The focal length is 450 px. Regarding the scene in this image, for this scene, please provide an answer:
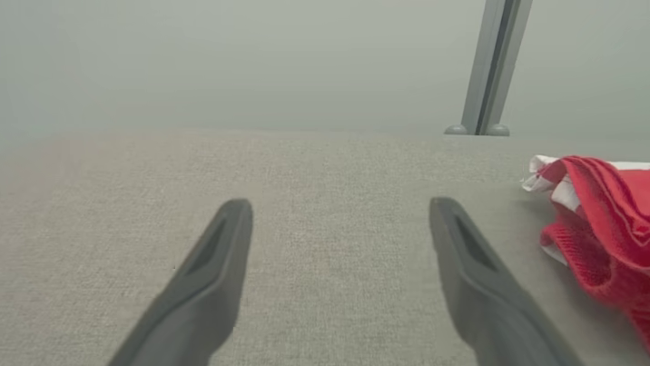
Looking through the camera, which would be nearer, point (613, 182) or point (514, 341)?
point (514, 341)

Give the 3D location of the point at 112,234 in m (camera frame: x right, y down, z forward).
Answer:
(-0.133, 0.032, 0.285)

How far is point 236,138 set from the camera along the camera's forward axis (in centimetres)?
40.8

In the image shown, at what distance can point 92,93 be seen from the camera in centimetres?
71.6

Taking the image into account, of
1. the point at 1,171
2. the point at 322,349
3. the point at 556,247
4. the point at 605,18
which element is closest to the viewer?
the point at 322,349

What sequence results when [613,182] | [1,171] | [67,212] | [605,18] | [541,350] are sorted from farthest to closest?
1. [605,18]
2. [1,171]
3. [67,212]
4. [613,182]
5. [541,350]

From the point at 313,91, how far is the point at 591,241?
532mm

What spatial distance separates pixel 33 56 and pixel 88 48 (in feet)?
0.286

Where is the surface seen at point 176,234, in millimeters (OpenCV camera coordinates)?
(-93, 32, 284)

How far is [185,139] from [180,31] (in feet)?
1.086

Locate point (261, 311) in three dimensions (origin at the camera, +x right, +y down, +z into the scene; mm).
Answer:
(-32, 66, 230)

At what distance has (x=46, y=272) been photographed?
0.258 meters

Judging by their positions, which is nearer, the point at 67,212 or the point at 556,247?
the point at 556,247

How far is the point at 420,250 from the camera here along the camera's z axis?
270 mm

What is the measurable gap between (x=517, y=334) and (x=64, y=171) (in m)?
0.371

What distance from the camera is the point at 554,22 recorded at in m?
0.659

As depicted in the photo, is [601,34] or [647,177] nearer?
[647,177]

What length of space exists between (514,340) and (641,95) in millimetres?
830

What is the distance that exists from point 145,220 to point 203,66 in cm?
45.0

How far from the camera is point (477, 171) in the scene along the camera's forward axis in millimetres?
361

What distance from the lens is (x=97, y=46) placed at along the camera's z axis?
67.6 centimetres

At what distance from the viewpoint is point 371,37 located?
66.9 centimetres

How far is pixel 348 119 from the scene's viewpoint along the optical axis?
28.94 inches
